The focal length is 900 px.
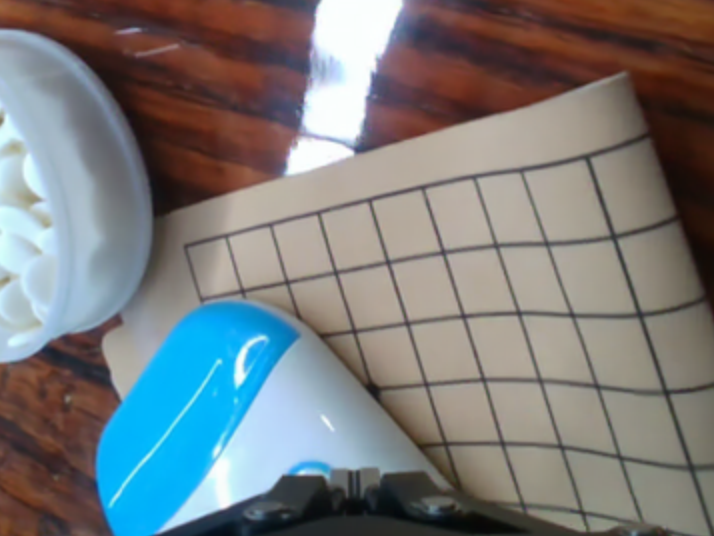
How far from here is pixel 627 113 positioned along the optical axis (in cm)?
22.3

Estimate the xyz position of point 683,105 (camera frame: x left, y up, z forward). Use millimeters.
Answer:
(-88, 44, 243)

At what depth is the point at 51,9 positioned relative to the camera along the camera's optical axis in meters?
0.36

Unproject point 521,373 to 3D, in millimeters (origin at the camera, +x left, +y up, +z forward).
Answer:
(-51, -33, 281)

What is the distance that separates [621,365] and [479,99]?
0.09 m

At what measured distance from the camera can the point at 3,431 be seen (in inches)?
18.40

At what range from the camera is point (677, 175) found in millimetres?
249

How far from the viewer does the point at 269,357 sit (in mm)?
313

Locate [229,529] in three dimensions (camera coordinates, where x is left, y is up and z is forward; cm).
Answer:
(1.9, -4.0, 14.0)

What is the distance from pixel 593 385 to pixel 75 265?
0.613ft

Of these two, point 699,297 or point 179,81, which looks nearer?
point 699,297

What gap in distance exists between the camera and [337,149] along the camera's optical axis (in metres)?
0.31

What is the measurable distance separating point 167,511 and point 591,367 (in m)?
0.17

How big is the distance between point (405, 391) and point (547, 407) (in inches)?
2.17

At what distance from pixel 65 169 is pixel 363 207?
0.11 meters

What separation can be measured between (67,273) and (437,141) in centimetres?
14.5

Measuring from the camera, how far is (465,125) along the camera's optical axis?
0.26 meters

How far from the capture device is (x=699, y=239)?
0.25 meters

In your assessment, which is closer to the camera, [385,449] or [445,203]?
[445,203]

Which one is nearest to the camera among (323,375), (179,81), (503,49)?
(503,49)

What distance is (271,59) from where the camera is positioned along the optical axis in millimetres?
312

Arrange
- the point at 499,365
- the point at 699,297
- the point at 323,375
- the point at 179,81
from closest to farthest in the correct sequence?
the point at 699,297 < the point at 499,365 < the point at 323,375 < the point at 179,81
